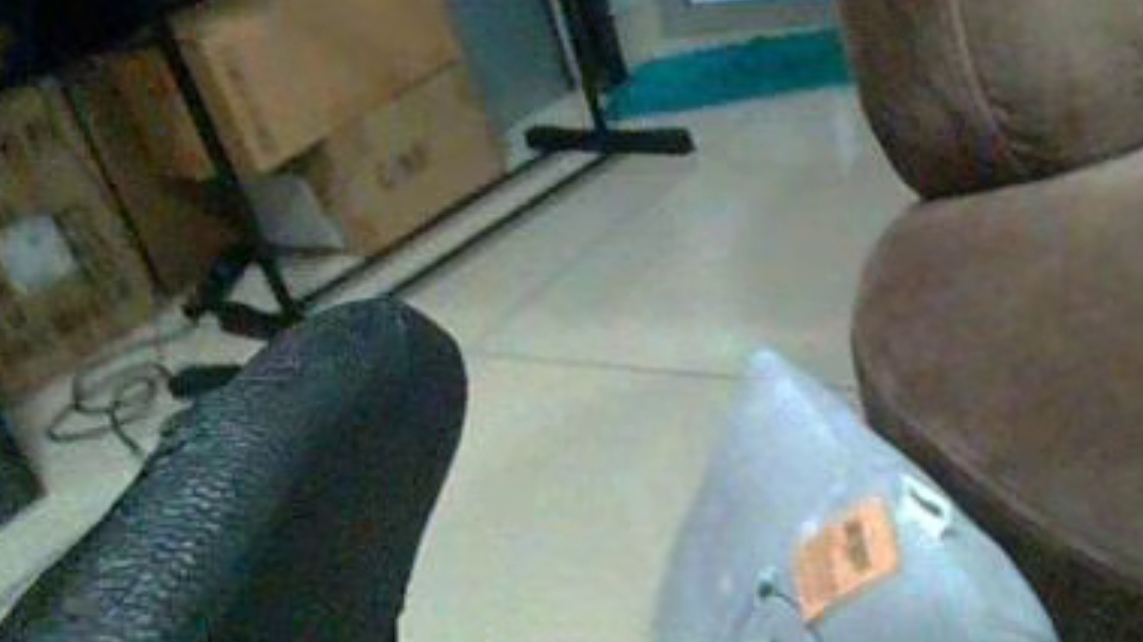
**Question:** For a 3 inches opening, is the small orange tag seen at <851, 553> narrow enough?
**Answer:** yes

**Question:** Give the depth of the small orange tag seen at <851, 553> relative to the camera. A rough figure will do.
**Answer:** 50 centimeters

